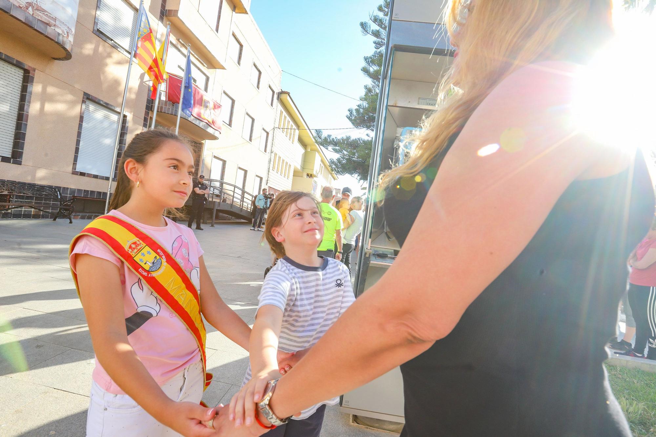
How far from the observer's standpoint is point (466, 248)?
0.55 metres

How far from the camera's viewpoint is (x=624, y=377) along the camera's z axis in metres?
4.32

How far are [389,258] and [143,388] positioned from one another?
1.95 metres

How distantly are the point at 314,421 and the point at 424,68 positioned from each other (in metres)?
2.95

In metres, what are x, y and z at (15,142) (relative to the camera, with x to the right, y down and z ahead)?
(-7.94, -1.94, 9.61)

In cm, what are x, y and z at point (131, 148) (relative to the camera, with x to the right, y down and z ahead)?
(-95, -34, 184)

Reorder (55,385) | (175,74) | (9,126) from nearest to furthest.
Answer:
(55,385) < (9,126) < (175,74)

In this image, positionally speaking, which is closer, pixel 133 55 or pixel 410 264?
pixel 410 264

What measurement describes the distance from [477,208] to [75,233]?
1015 centimetres

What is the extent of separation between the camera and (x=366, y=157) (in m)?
16.0

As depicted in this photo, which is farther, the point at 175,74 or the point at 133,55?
the point at 175,74

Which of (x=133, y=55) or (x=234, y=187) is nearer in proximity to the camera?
(x=133, y=55)

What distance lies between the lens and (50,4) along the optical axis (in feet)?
30.1

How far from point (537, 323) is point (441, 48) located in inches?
104

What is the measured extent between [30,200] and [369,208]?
10.6 m

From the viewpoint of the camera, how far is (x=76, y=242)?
1.36 m

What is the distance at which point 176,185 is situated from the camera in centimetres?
175

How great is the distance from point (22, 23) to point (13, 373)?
9.28 m

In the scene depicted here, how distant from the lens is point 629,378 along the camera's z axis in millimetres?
4305

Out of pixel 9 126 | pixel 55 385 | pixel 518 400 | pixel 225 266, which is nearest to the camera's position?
pixel 518 400

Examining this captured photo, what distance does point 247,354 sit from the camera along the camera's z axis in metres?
3.91

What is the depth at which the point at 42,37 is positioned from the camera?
915 centimetres

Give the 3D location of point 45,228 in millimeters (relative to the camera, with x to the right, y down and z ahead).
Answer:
(-6503, 234, 8703)
